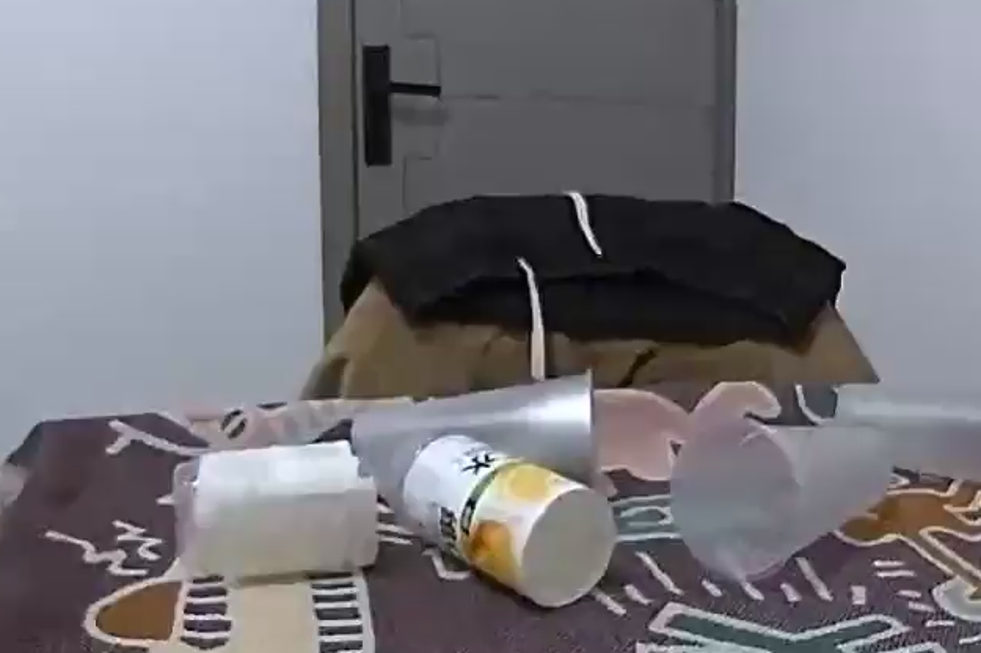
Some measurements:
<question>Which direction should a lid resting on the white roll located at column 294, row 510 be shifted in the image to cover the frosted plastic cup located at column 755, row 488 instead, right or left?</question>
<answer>right</answer>
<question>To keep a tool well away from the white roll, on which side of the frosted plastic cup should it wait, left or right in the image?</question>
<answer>right</answer>
